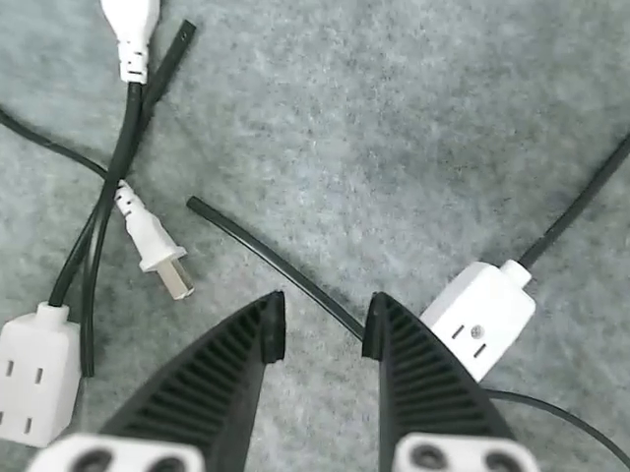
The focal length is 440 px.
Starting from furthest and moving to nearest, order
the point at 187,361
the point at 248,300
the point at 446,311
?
the point at 248,300 > the point at 446,311 > the point at 187,361

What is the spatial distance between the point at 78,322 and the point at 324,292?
0.362 ft

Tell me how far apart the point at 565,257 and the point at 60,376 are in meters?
0.219

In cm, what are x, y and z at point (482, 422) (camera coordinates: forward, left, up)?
(8.3, -2.9, -3.5)

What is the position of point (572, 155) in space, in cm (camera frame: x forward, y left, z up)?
(18.6, -10.4, 3.4)

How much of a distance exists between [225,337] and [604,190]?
170 millimetres

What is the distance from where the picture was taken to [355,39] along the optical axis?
0.179 m

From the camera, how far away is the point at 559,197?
0.189 meters

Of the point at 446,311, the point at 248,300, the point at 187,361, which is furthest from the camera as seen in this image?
the point at 248,300

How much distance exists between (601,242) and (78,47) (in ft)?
0.764

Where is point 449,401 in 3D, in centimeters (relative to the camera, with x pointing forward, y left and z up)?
(8.8, -2.5, -3.3)

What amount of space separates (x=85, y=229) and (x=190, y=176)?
1.99 inches

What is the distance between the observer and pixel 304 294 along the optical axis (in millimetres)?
196

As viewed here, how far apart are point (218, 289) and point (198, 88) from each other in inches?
3.34

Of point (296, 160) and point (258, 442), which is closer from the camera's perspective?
point (296, 160)

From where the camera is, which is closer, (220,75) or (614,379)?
(220,75)

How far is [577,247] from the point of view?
193 mm

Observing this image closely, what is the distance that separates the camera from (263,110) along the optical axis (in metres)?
0.183

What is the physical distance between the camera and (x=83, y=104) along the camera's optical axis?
0.182 m

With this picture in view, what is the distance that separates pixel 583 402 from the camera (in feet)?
0.671

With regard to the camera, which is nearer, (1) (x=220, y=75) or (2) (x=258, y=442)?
(1) (x=220, y=75)

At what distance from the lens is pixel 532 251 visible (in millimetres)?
187

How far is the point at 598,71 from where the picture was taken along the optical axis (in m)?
0.181
